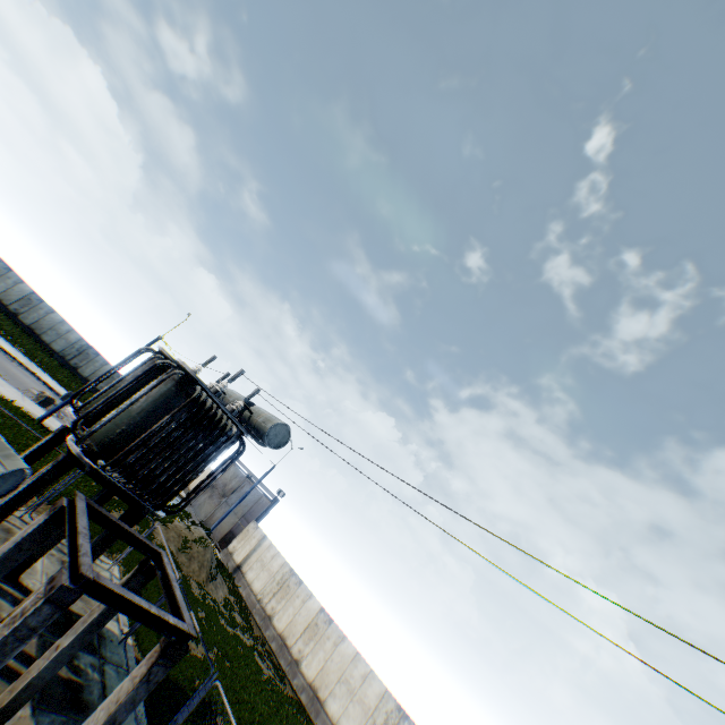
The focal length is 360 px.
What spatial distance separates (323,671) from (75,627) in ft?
59.7

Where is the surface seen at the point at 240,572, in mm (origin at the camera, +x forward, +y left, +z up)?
(27641, 9286, -16023)

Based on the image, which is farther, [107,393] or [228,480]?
[228,480]

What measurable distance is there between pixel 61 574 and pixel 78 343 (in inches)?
1770

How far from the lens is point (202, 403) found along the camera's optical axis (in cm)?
906

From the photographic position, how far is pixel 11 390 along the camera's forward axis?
20.7m

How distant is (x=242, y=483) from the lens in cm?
3606

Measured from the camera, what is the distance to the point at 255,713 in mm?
14203

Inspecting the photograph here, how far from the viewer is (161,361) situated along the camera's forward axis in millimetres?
8805

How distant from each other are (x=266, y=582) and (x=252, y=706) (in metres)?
11.8

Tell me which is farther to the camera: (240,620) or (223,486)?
(223,486)

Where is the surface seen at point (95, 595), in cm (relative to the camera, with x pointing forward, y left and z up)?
(496, 365, -318)

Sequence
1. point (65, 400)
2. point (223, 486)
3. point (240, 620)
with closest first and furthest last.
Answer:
point (65, 400) < point (240, 620) < point (223, 486)

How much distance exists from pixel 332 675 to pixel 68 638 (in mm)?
18046

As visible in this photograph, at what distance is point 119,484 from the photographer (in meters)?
8.16

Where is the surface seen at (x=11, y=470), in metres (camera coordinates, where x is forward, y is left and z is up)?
(5.01, 4.85, -1.50)

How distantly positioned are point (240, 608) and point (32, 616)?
2316cm

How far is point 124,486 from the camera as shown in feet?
27.2

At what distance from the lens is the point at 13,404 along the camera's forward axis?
720 inches

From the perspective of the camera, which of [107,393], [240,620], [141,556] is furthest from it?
[240,620]

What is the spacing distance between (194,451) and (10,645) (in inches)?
172

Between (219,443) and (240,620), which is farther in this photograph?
(240,620)

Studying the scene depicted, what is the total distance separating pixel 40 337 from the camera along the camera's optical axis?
125 feet
